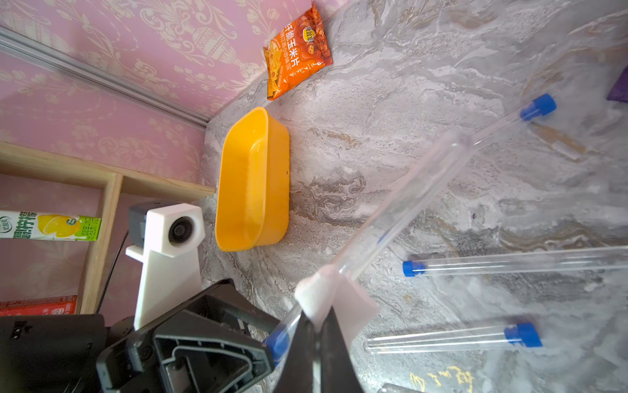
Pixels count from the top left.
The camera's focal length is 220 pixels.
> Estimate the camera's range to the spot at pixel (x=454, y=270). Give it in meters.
0.218 meters
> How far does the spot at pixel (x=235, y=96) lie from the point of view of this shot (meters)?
0.689 meters
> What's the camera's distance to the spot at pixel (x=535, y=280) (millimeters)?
183 millimeters
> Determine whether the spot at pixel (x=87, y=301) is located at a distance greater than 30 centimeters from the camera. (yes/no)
yes
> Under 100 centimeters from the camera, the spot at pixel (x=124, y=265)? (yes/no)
yes
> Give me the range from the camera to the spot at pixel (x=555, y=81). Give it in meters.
0.196 meters
